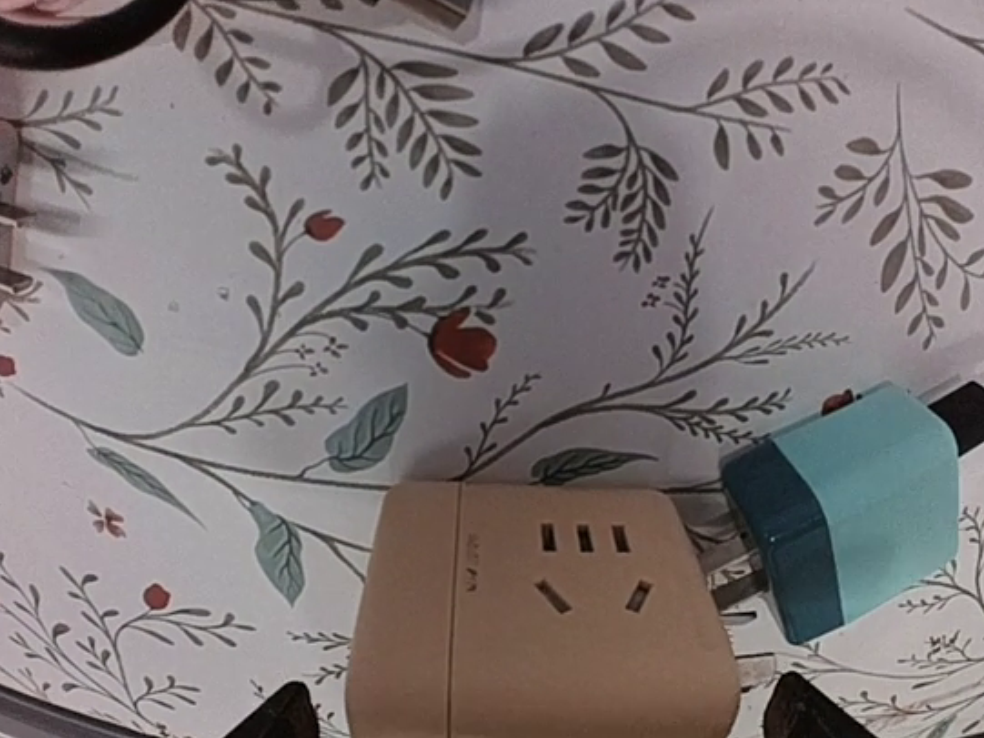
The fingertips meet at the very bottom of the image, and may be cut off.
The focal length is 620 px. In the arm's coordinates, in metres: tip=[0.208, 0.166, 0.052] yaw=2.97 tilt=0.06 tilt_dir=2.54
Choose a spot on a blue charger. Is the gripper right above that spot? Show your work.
Blue charger: pixel (844, 500)
Where the gripper would land: (541, 716)
Error right in the image ≈ 0.058 m
Error up in the image ≈ 0.025 m
Image right, in the arm's axes = (cos(yaw), sin(yaw)) = (cos(2.97), sin(2.97)) = (-0.985, 0.171)
Image up, in the arm's axes = (-sin(yaw), cos(yaw)) = (-0.171, -0.985)
Move = error right × image right + error up × image up = 0.058 × (-0.985, 0.171) + 0.025 × (-0.171, -0.985) = (-0.061, -0.015) m
Target = tip + move = (0.208, 0.166) + (-0.061, -0.015) = (0.147, 0.151) m
Length of the move = √((-0.061)² + (-0.015)²) = 0.063 m
Lined up (within 0.02 m)? 0.063 ≥ 0.02, so no
